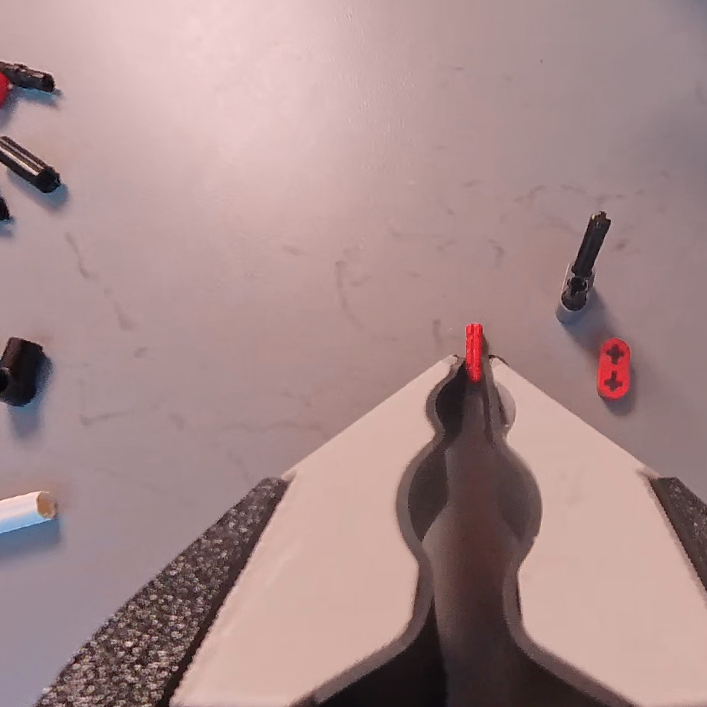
**Question:** How far back from the lens is point x=231, y=348?
A) 5 cm B) 17 cm C) 11 cm D) 7 cm
**Answer:** B

**Question:** Camera distance of point x=220, y=82?
A) 7 cm B) 11 cm C) 19 cm D) 4 cm
**Answer:** C

**Question:** I need the actual distance from point x=499, y=632 to point x=231, y=348, not the on-screen one.
A) 6 cm B) 10 cm C) 4 cm
**Answer:** B

**Question:** Is the distance from the camera to point x=499, y=632 smaller than the distance from the camera to point x=363, y=265?
A) Yes B) No
**Answer:** A

**Question:** Tell me how far into the scene point x=76, y=400 sits, measured from the camera.
A) 17 cm B) 4 cm C) 8 cm
**Answer:** A

**Question:** In this picture, how far from the camera is point x=337, y=137?
A) 11 cm B) 18 cm
**Answer:** B

